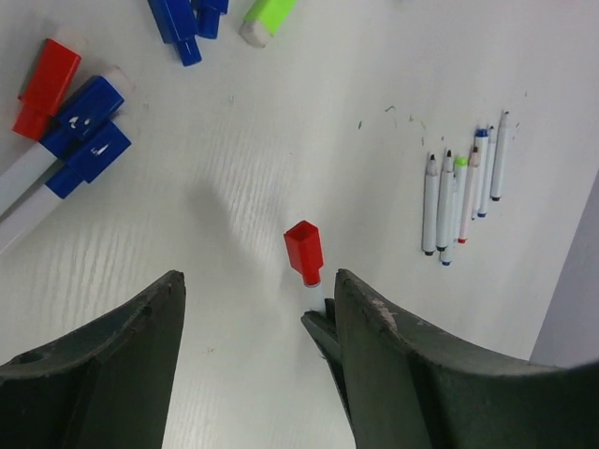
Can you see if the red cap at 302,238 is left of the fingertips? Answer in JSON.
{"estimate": false}
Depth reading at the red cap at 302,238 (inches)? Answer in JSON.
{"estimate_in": 7.2}
